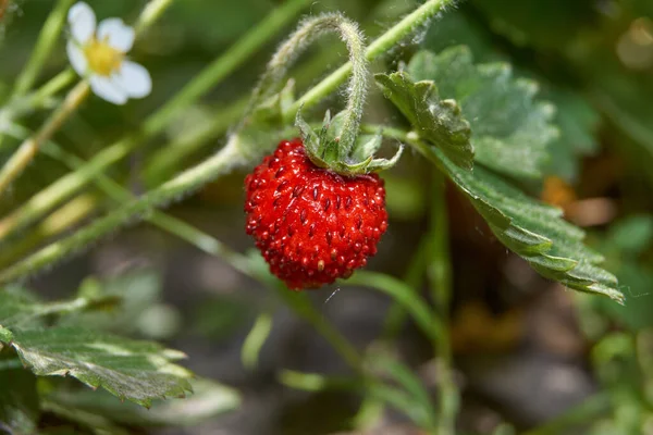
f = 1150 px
Depth to the green leaf at 531,230, please. 113 mm.
Does the sunlit leaf at 492,110 lie beyond 60 mm of the camera? Yes or no? Yes.
Need depth of the red strawberry at 312,218 from the camera. 107 mm.
how far away is the green calyx at 341,150 from the fruit stalk at 299,47 14 mm.
